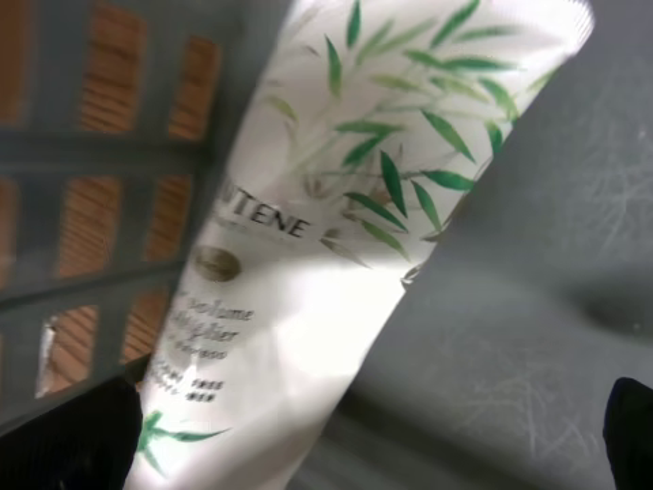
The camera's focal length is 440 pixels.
Distance from pixel (287, 392) to pixel (527, 336), in centimetres? Just the number. -> 6.9
Between pixel (287, 392) and pixel (610, 285), what's closest to the camera? -> pixel (610, 285)
Looking at this photo, is pixel (216, 55) or pixel (370, 75) farther from where the picture was taken? -> pixel (216, 55)
I'm checking: pixel (527, 336) further than 4.8 cm from the camera? Reply YES or NO. -> YES
Report the depth value at pixel (558, 376). Use centimetres. Just the number. -> 11.5
What distance is pixel (234, 75) from the camera at, in centimetres? Just the number. -> 13.1
